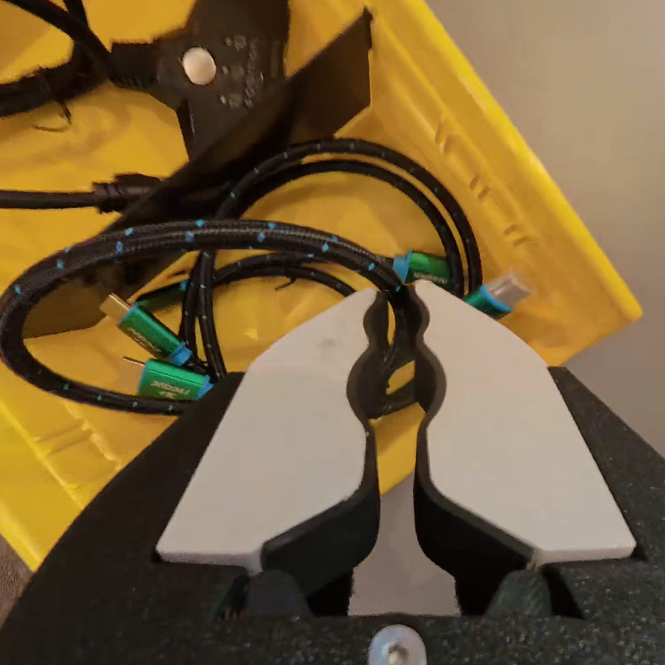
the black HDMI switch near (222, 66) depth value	24 cm
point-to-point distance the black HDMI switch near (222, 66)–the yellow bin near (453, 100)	13 cm
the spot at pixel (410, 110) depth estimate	19 cm
